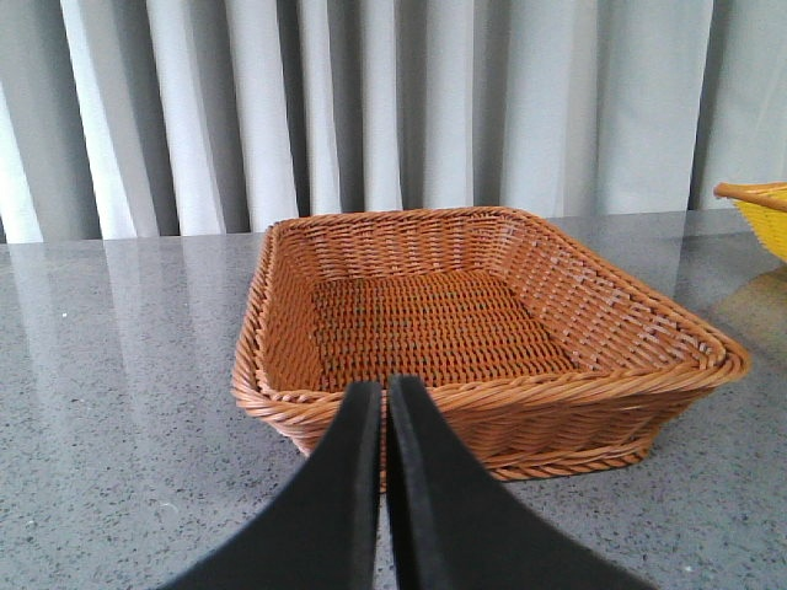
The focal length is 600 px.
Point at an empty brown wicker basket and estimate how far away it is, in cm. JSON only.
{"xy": [492, 400], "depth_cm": 24.9}
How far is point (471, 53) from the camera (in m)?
0.700
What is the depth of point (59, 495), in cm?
29.6
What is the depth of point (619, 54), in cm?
73.2
